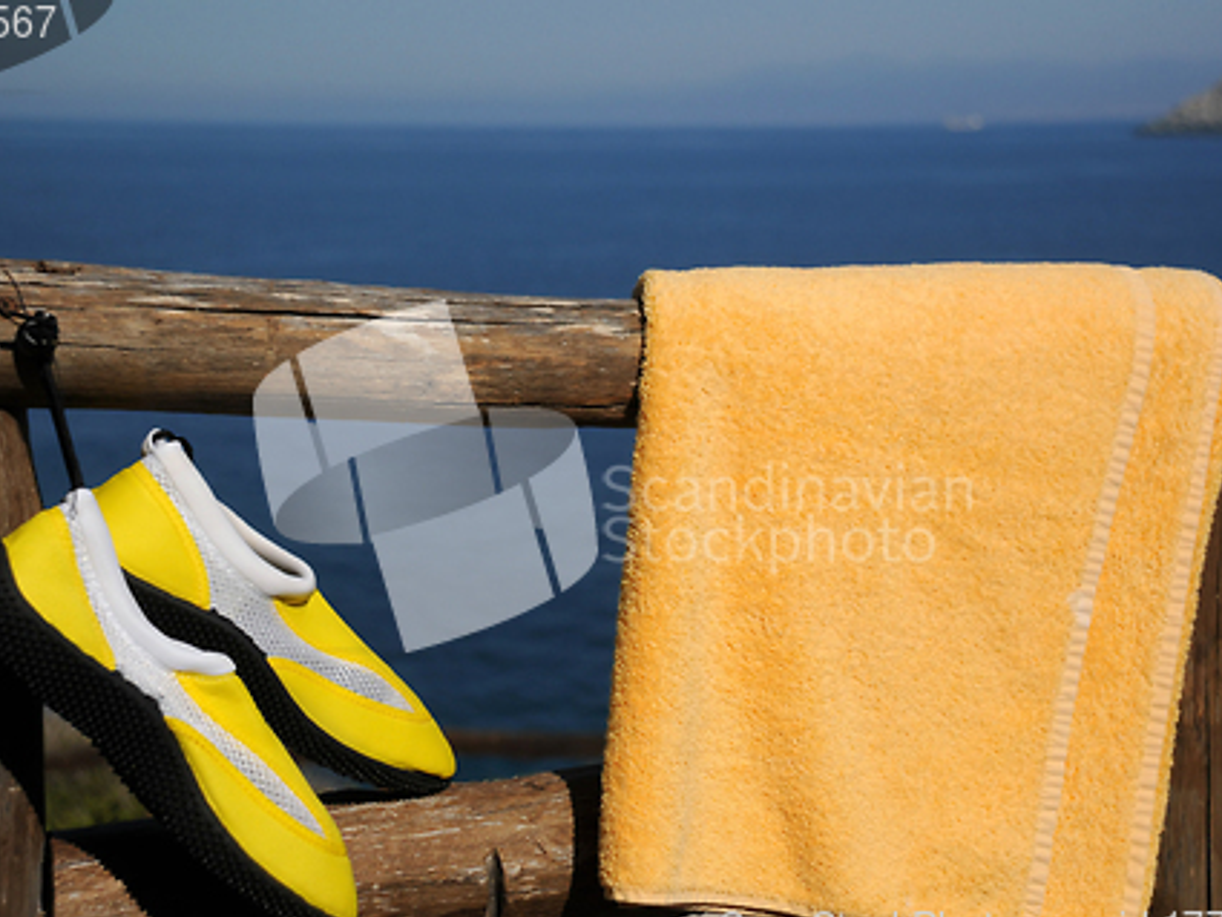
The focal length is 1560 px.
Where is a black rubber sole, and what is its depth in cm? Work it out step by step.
Location: (274, 691)
Endpoints: (127, 576), (426, 794)
Span in the image = √((426 − 127)² + (794 − 576)²) = 370 px
Actual span ≈ 18.2 cm
Distance = focal length × actual span ÷ span in the image = 1560 × 18.2 ÷ 370 = 76.7 cm
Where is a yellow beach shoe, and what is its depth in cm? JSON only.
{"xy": [153, 711], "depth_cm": 70.7}
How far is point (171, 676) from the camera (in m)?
0.717
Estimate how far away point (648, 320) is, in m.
0.771
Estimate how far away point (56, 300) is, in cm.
74.2
